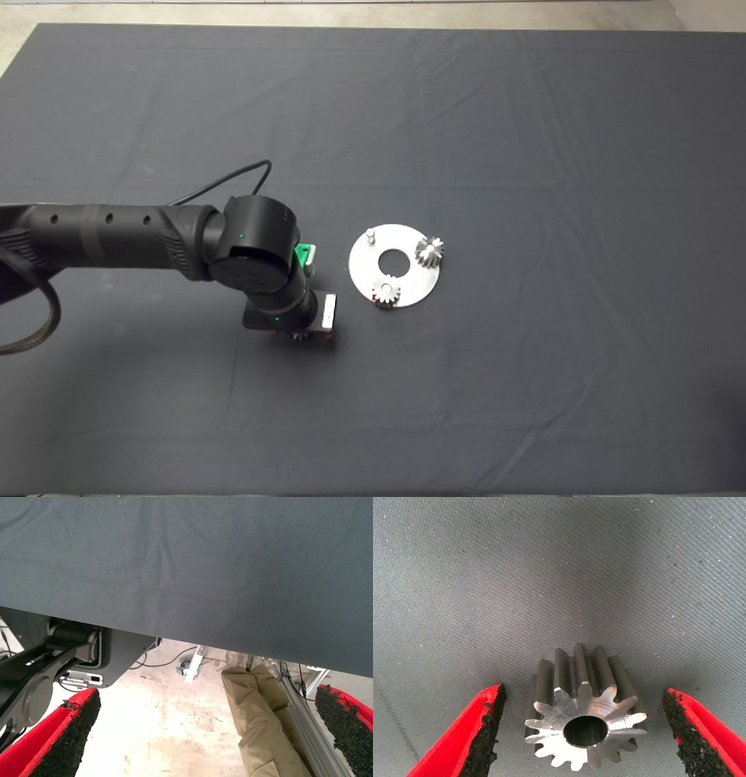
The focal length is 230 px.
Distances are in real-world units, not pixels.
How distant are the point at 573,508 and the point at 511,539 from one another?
22 millimetres

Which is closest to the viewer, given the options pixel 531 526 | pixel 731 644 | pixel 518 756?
pixel 531 526

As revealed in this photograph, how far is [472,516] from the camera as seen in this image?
7.0cm

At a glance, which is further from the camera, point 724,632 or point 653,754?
point 653,754

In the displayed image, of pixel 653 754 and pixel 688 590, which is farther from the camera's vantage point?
pixel 653 754

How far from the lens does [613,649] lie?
92mm

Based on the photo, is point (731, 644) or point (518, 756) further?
point (518, 756)

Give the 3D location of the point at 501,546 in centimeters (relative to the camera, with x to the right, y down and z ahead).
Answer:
(-2.0, -3.0, 7.3)

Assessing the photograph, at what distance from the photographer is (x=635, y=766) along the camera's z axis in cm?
12.6

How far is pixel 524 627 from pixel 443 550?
37 mm

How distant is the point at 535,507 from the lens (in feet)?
0.229

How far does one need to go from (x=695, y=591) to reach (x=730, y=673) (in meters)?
0.045

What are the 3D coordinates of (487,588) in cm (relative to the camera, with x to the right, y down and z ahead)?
(-2.7, -1.8, 8.0)

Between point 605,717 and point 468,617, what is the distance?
61 millimetres

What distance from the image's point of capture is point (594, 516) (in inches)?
2.81

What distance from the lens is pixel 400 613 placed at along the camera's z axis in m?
0.083

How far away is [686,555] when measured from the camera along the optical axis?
0.252 ft

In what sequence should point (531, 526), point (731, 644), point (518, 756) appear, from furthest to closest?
point (518, 756)
point (731, 644)
point (531, 526)

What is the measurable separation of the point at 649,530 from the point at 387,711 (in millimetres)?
133

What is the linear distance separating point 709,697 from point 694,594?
54mm

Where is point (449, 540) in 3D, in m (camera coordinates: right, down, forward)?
(-0.037, -0.032, 0.072)

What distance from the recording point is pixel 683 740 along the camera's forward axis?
7.9 centimetres

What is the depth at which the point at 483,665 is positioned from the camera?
0.094m
